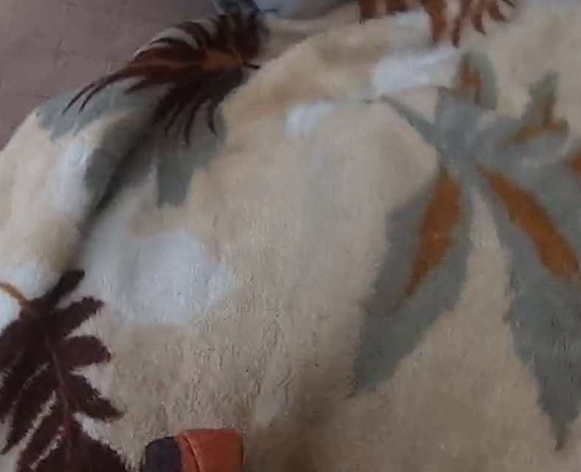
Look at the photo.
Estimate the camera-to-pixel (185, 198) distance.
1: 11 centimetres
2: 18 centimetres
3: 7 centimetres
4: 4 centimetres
2

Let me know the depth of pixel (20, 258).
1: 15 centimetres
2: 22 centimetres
1

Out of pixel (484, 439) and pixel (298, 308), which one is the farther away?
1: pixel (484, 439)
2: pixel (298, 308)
2

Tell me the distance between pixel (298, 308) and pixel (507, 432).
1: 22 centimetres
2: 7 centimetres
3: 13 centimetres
2

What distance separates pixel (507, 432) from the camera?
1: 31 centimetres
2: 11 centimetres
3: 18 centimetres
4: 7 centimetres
2

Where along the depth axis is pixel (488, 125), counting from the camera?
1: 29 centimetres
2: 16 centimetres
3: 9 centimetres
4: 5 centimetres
2

